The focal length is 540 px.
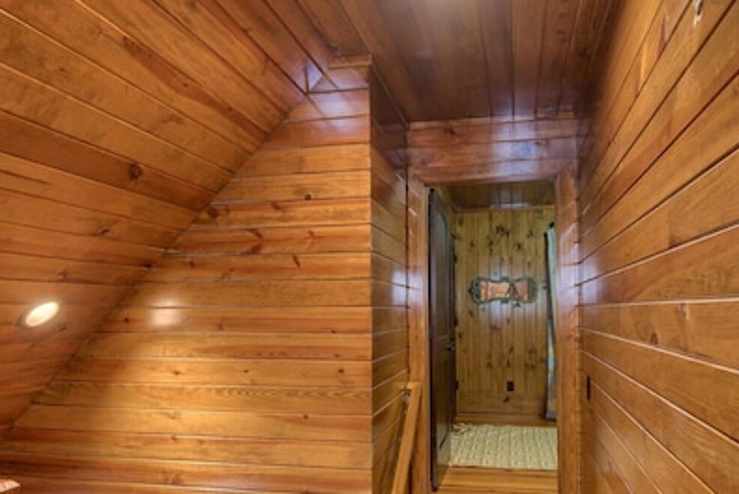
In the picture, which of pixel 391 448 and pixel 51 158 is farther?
pixel 391 448

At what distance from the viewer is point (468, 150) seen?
3149mm

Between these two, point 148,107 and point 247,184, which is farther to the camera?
point 247,184

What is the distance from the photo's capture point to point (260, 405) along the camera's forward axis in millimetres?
2366

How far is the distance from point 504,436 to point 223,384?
3301 millimetres

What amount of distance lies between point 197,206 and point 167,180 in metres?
0.30

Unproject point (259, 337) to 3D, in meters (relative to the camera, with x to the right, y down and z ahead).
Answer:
(-0.49, 0.42, 2.40)

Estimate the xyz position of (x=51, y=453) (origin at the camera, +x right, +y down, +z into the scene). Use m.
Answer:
(-1.56, 1.03, 2.60)

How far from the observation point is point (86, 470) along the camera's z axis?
8.37 ft

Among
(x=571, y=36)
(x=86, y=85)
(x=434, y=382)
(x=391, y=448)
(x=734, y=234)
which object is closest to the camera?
(x=734, y=234)

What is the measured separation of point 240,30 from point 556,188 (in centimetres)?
192

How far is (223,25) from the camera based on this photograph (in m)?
1.80

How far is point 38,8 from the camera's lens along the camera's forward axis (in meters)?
1.37

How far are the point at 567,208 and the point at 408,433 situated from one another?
1483 mm

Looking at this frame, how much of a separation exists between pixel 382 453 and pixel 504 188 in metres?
2.91

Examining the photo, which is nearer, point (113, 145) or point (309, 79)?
point (113, 145)

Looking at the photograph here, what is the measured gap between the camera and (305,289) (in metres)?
2.37

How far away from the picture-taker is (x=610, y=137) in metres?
2.00

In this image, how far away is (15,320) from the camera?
2.11m

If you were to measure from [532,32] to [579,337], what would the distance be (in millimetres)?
1567

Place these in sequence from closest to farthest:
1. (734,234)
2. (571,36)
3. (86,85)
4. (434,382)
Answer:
(734,234) < (86,85) < (571,36) < (434,382)

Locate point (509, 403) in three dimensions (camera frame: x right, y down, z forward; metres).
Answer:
(1.48, 1.66, 5.48)

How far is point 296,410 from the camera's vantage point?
7.60 ft
